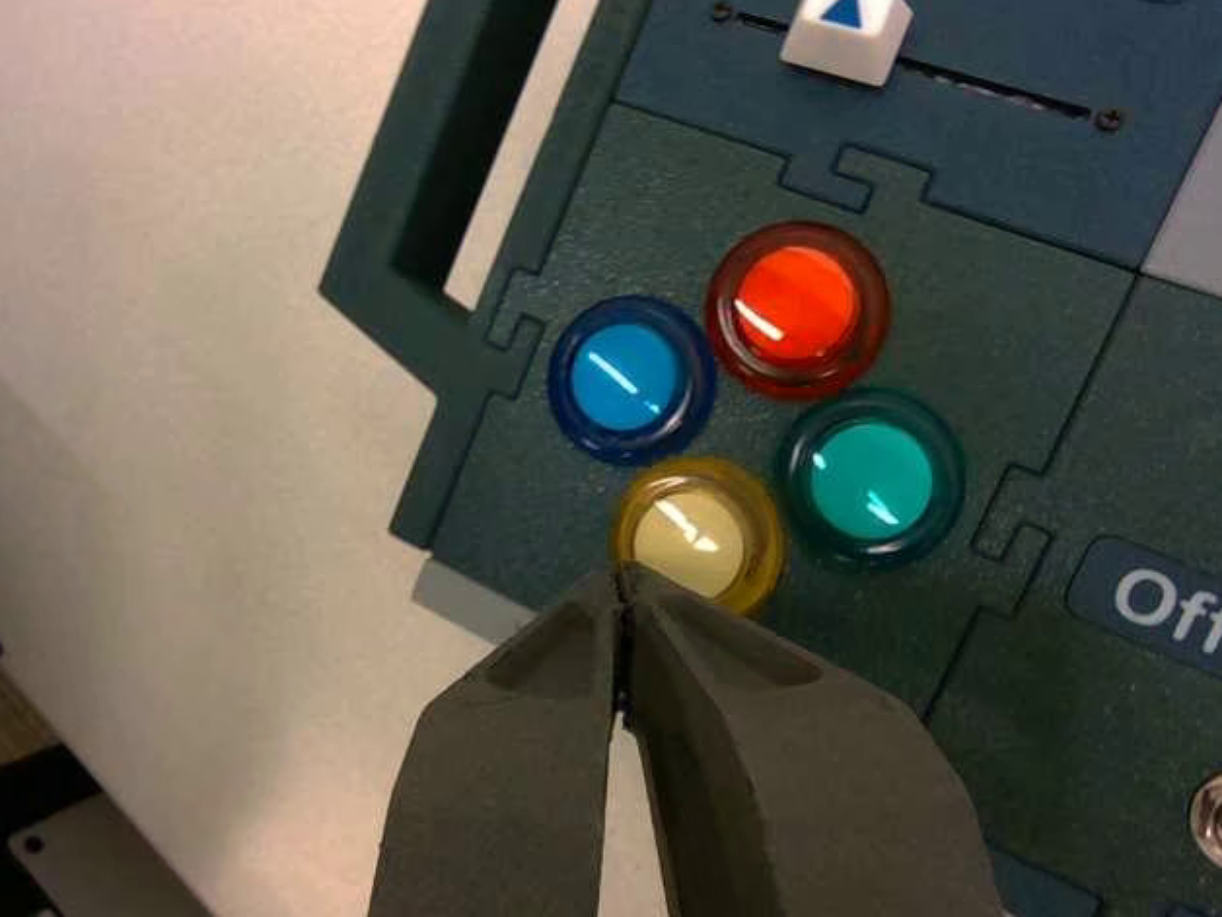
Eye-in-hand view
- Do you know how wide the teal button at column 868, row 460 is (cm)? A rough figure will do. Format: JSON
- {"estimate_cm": 2}
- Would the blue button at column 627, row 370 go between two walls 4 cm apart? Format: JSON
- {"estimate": true}
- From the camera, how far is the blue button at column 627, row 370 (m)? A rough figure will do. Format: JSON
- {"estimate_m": 0.15}
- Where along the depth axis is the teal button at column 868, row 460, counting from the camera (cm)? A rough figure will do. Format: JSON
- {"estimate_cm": 14}
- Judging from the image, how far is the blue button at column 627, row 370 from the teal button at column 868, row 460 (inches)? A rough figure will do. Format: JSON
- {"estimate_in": 2}
